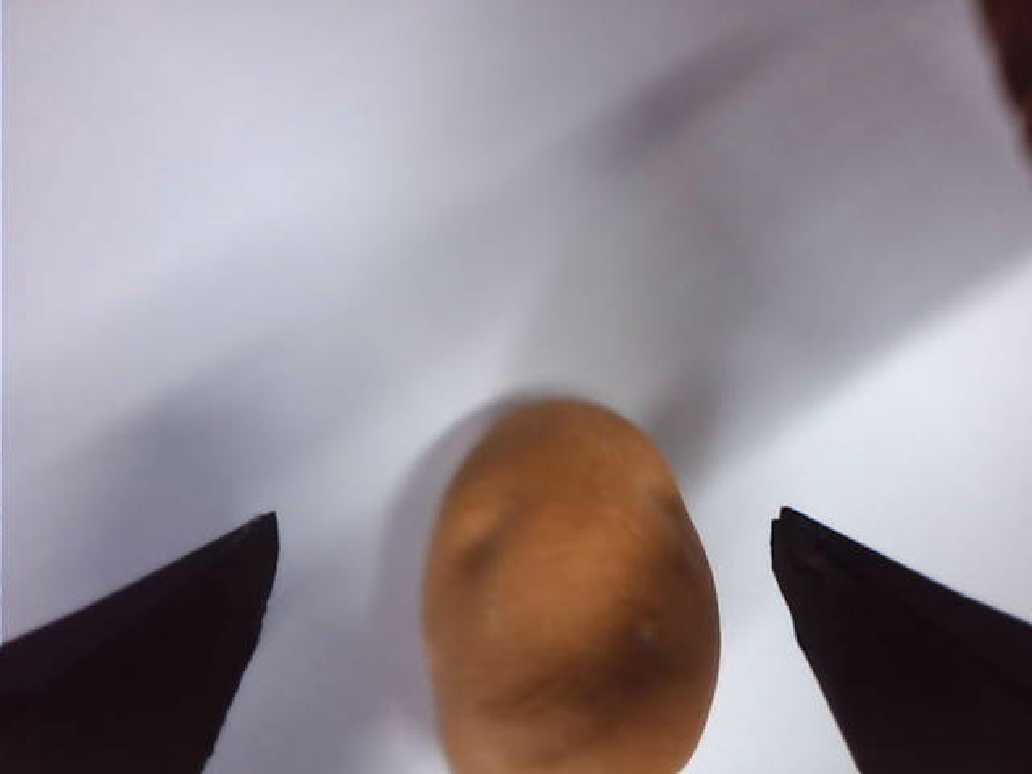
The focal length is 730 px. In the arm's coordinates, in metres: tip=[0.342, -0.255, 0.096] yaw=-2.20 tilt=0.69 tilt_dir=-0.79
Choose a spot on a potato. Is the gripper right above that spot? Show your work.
Potato: pixel (568, 589)
Going straight down, the gripper lands at: (513, 550)
Gap right in the image ≈ 0.011 m
Gap up in the image ≈ -0.008 m
Image right, in the arm's axes = (cos(yaw), sin(yaw)) = (cos(-2.20), sin(-2.20)) = (-0.589, -0.808)
Image up, in the arm's axes = (-sin(yaw), cos(yaw)) = (0.808, -0.589)
Move = gap right * image right + gap up * image up = 0.011 * (-0.589, -0.808) + (-0.008) * (0.808, -0.589) = (-0.013, -0.004) m
Target = tip + move = (0.342, -0.255) + (-0.013, -0.004) = (0.329, -0.259) m
Length of the move = sqrt((-0.013)^2 + (-0.004)^2) = 0.014 m
Lined up (within 0.02 m)? 0.014 < 0.02, so yes
